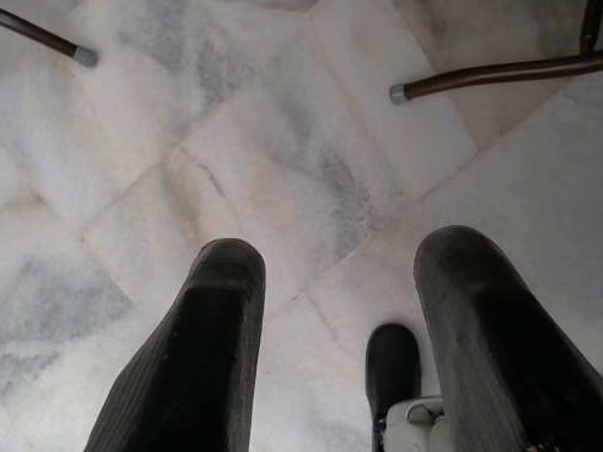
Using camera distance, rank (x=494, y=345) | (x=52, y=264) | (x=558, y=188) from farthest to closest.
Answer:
(x=52, y=264), (x=558, y=188), (x=494, y=345)

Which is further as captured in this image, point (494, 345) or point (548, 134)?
point (548, 134)

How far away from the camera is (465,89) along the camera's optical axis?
659 mm

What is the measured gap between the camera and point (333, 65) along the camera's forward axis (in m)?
0.686

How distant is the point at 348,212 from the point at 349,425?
28.1cm

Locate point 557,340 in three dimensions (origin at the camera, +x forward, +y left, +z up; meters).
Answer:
(0.067, -0.035, -0.016)

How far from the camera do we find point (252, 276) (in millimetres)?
91

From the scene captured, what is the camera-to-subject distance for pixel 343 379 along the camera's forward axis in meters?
0.651

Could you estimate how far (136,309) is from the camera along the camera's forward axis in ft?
2.276

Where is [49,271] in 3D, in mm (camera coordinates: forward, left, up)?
(714, 359, -65)

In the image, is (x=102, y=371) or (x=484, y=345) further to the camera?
(x=102, y=371)

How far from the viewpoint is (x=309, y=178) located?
2.222 feet

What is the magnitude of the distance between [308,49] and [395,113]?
0.496ft

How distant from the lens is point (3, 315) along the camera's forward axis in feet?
2.355

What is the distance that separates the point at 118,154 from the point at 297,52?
0.290m

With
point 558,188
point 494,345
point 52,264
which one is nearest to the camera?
point 494,345

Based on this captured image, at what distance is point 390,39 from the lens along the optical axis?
2.230ft

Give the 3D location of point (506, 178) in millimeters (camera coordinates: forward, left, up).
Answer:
(644, -266, 62)

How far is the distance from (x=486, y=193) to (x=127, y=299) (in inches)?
19.98

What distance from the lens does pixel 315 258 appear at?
669mm

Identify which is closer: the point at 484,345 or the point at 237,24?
the point at 484,345

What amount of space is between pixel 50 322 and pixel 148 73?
14.99 inches

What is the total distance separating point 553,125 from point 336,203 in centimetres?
29.9
